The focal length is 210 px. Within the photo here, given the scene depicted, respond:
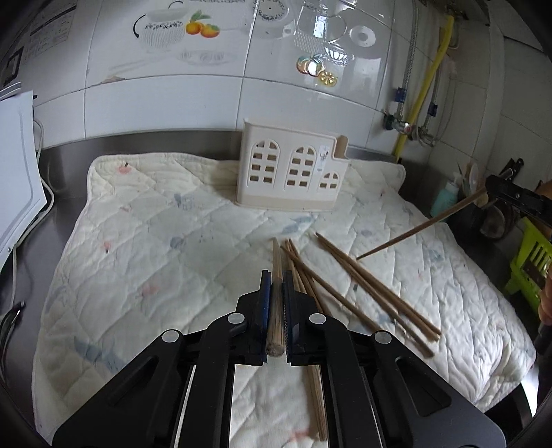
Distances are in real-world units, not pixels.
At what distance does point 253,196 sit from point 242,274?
0.16 m

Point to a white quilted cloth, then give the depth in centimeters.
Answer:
(145, 241), 24.3 centimeters

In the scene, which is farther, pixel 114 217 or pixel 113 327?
pixel 114 217

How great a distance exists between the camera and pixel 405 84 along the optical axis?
1.224 ft

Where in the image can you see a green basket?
[530, 262]

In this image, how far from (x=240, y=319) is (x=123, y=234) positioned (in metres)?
0.26

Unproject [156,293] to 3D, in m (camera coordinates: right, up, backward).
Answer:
(-0.126, -0.073, -0.186)

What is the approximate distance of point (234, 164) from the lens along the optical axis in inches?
14.42

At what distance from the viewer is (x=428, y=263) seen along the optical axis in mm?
309

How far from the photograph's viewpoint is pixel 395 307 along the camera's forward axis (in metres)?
0.22

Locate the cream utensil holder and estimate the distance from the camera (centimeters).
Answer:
[290,172], 33.9 centimeters

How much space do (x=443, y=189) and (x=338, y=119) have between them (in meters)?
0.38

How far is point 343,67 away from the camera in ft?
1.18

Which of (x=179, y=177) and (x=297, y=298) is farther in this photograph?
(x=179, y=177)

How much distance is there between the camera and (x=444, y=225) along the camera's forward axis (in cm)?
41.9

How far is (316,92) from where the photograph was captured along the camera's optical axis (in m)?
0.38

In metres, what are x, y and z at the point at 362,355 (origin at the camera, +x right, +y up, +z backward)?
(0.031, -0.049, -0.062)

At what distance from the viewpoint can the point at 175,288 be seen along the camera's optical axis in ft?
0.65

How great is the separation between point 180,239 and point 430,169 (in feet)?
2.52

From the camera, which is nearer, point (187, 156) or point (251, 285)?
point (251, 285)
